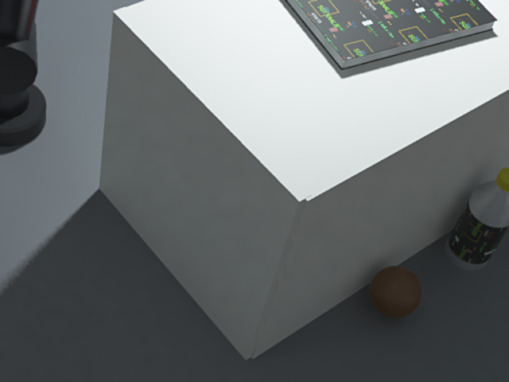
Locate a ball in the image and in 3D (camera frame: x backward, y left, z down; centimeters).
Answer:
[395,291], at (-116.8, -17.6, 12.5)

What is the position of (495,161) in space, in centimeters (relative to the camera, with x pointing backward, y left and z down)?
(-124.0, -31.8, -3.8)

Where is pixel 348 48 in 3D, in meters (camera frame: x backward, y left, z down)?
(-1.045, -0.105, -0.158)

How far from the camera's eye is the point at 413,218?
117.4 cm

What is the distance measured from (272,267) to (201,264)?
15.1 cm

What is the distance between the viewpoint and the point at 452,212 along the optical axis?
127.2 cm

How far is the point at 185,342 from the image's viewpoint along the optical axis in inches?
44.75

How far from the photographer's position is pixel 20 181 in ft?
4.10

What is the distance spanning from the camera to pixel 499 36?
113.6cm

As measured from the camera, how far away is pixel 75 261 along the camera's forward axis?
118.4 cm

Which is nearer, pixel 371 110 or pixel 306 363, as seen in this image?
pixel 371 110

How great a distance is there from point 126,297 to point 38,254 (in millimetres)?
126

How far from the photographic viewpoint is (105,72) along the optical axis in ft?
4.63

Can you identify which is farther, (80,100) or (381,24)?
(80,100)

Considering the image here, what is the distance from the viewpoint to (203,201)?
105.5 centimetres

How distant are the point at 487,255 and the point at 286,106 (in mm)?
434

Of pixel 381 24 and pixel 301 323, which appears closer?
pixel 381 24

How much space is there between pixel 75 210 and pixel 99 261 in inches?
3.44
